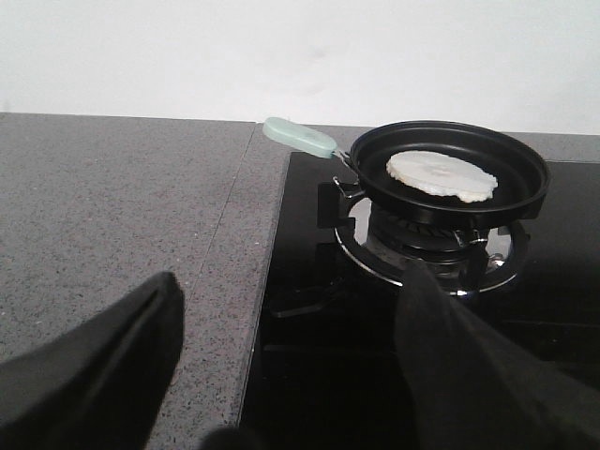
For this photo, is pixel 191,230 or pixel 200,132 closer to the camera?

Pixel 191,230

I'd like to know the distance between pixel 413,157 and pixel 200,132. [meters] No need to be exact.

0.34 m

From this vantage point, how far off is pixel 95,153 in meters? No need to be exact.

0.59 m

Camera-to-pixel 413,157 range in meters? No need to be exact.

0.42 m

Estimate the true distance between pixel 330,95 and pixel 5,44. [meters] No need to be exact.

0.46 m

